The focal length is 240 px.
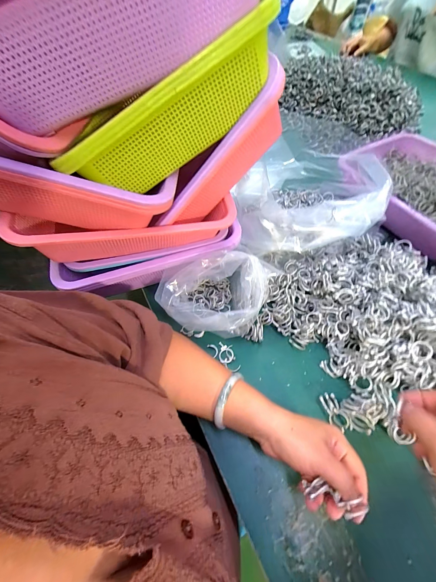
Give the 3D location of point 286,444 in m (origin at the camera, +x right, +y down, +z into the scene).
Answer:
(0.070, 0.157, 0.244)

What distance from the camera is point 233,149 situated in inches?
11.05

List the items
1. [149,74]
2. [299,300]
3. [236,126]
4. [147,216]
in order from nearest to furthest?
[149,74] → [236,126] → [147,216] → [299,300]

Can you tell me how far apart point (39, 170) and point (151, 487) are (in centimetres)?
29.1

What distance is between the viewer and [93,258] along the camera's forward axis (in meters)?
0.355

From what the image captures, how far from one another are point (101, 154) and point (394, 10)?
150.3 cm

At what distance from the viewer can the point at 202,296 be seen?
0.422 metres

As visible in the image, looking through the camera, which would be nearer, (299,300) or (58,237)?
(58,237)

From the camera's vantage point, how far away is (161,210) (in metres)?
0.271

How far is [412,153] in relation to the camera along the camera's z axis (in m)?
0.543

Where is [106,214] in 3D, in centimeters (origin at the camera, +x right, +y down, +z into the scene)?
(-13.5, -9.3, 28.8)

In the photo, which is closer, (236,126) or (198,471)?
(198,471)

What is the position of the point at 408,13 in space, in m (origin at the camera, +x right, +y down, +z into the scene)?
(0.701, -1.020, 0.874)

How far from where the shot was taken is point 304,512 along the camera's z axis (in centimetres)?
27.3

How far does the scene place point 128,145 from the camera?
0.240 metres

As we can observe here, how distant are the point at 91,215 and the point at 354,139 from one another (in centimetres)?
72.4

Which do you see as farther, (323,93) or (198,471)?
(323,93)

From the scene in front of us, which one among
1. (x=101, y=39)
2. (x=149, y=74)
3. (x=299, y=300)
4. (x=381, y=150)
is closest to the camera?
(x=101, y=39)

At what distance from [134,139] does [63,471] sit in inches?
11.02

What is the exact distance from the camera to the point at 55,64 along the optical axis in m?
0.181

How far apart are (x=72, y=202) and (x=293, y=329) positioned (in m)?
0.341

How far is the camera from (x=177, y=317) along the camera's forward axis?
357mm

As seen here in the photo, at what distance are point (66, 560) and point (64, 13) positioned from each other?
344mm
